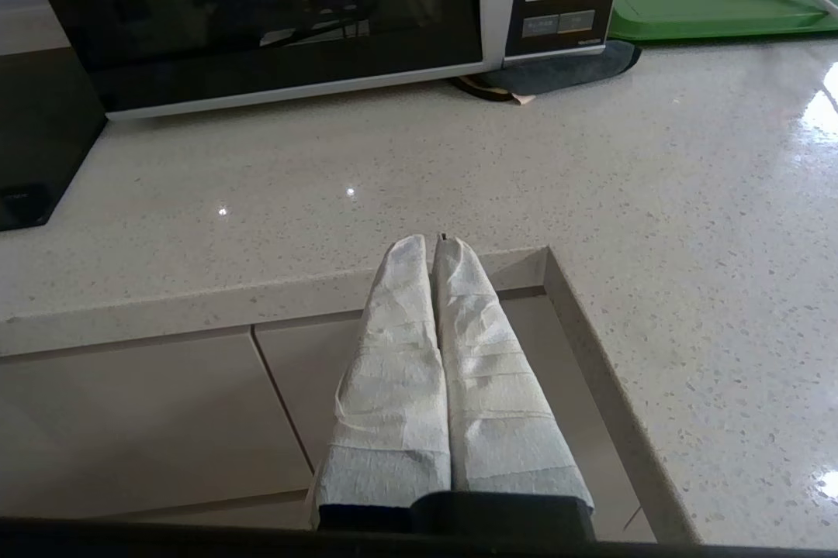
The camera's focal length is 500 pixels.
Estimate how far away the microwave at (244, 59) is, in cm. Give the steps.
Physical size ≈ 41.3 cm
Edges: (79, 59), (537, 59)
Apparent size = 537 - 79 = 458 px
Depth = focal length × physical size / apparent size = 500 × 41.3 / 458 = 45.1 cm
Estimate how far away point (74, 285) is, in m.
0.372
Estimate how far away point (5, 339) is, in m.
0.338
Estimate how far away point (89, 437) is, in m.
0.415
